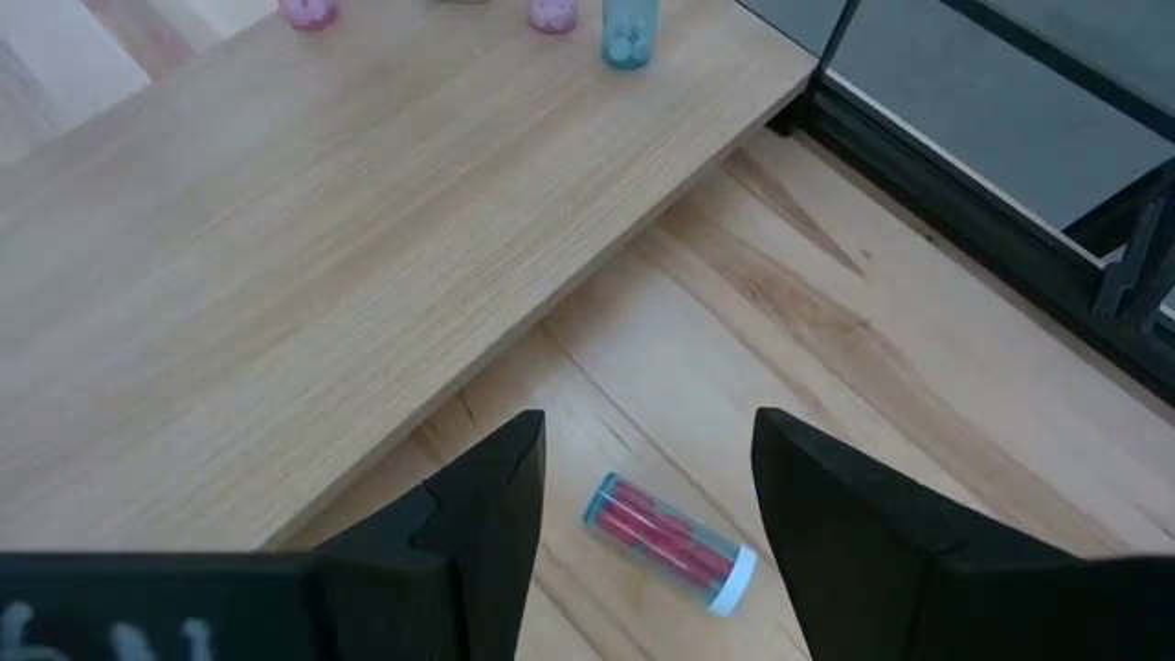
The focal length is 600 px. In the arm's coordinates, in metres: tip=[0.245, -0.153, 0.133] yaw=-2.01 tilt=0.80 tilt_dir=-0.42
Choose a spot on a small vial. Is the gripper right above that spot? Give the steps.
Small vial: at (694, 557)
Going straight down, the gripper lands at: (629, 527)
Gap right in the picture ≈ 0.023 m
Gap up in the picture ≈ -0.011 m
Picture right, in the arm's axes = (cos(yaw), sin(yaw)) = (cos(-2.01), sin(-2.01)) = (-0.425, -0.905)
Picture up, in the arm's axes = (-sin(yaw), cos(yaw)) = (0.905, -0.425)
Move = gap right × picture right + gap up × picture up = 0.023 × (-0.425, -0.905) + (-0.011) × (0.905, -0.425) = (-0.020, -0.016) m
New position = tip + move = (0.245, -0.153) + (-0.020, -0.016) = (0.225, -0.169) m
Distance to move = √((-0.020)² + (-0.016)²) = 0.026 m
Lined up (within 0.02 m)? 0.026 ≥ 0.02, so no
